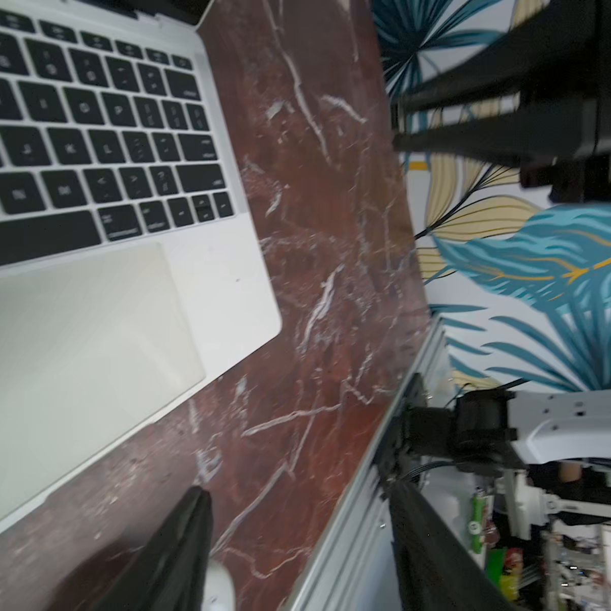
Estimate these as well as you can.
| lateral gap from the gripper to the laptop | 117 millimetres left |
| the laptop ahead of fingertips along the approach axis | 80 millimetres |
| wrist-cam vertical offset from the tool axis to the laptop | 26 millimetres up |
